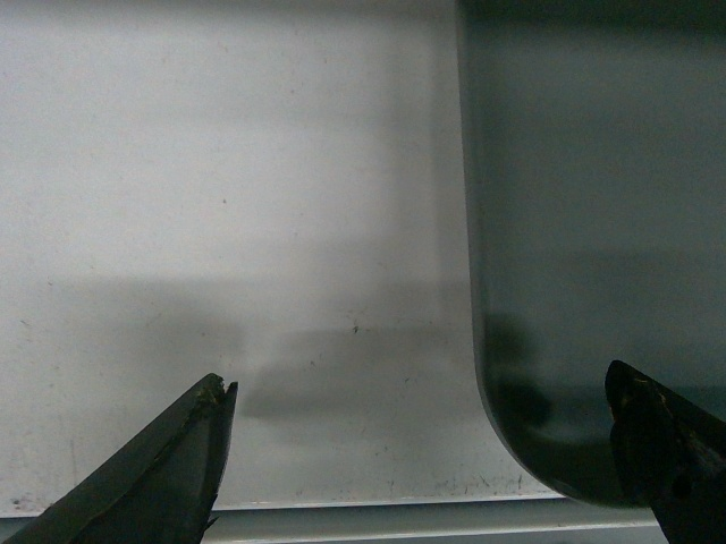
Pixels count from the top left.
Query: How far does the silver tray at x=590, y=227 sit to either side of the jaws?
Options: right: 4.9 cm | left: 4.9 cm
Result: right: 4.9 cm
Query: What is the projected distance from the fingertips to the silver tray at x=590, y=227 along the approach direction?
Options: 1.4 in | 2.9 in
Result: 1.4 in
